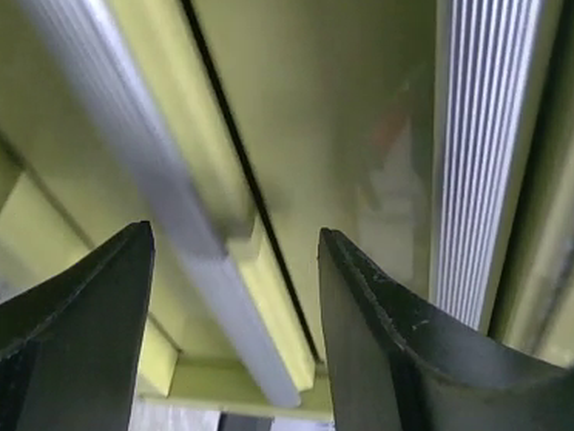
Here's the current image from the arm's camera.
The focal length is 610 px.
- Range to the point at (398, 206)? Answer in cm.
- Roughly 14.0 centimetres
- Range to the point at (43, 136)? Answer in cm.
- Roughly 14.0 centimetres
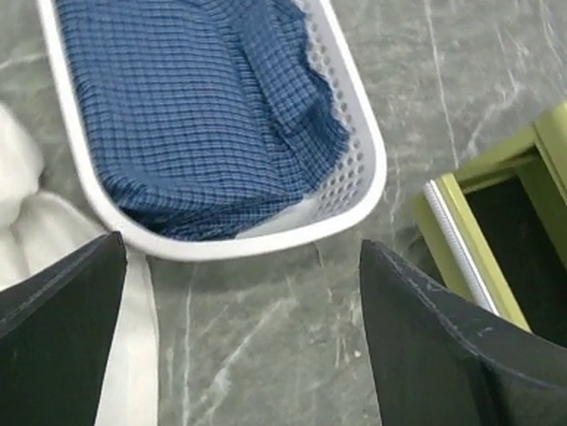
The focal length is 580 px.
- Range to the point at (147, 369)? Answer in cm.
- Roughly 41.1 centimetres
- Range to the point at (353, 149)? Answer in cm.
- Roughly 48.2 centimetres
